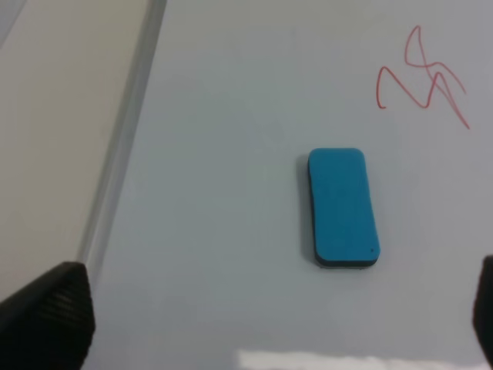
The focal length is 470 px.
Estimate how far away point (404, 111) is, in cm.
46.8
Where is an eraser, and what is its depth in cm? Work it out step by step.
Pixel: (343, 206)
Edge pixels: (311, 210), (371, 205)
Size in pixels = √((371 - 311)² + (210 - 205)²) = 60 px
True size ≈ 5.0 cm
Depth = focal length × true size / size in pixels = 470 × 5.0 / 60 = 39.2 cm
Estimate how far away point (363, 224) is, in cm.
38.3
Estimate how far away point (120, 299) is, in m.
0.364
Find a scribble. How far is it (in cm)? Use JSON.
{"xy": [430, 94], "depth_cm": 47.9}
